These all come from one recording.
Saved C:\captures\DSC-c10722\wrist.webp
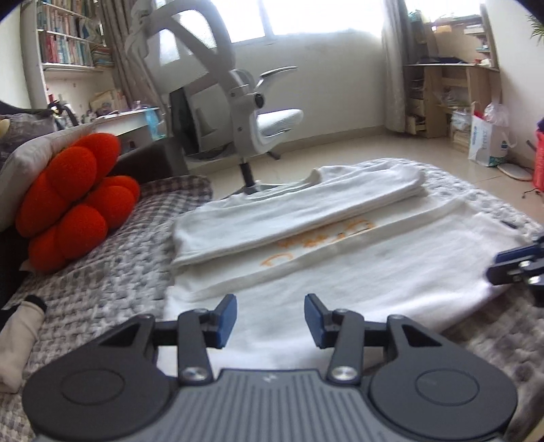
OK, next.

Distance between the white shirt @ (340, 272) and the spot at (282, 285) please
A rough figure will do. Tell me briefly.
About 2 inches, straight-line.
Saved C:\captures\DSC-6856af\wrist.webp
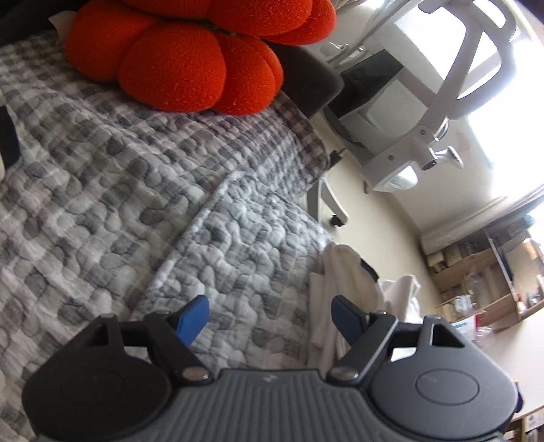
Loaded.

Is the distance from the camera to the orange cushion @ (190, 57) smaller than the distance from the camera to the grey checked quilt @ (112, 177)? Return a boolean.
False
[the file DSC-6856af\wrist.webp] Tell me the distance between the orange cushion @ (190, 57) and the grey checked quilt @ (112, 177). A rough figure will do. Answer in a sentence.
The distance is about 6 inches.
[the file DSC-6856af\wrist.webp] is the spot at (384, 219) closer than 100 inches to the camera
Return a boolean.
True
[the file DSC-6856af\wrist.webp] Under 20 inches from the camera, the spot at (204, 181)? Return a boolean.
True
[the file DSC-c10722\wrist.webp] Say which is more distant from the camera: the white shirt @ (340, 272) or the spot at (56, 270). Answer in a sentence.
I think the spot at (56, 270).
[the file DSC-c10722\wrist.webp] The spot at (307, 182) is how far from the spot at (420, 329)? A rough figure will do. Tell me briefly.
roughly 15 inches
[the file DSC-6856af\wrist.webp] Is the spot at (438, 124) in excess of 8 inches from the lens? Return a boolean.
True
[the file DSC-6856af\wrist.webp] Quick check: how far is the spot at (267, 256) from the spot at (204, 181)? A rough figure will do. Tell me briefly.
Around 4 inches, point to point.
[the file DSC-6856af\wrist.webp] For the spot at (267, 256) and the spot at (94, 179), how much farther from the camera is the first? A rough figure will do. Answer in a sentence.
I'd say 2 inches.
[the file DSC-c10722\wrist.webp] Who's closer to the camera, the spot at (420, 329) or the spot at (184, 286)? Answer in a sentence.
The nearer one is the spot at (420, 329).
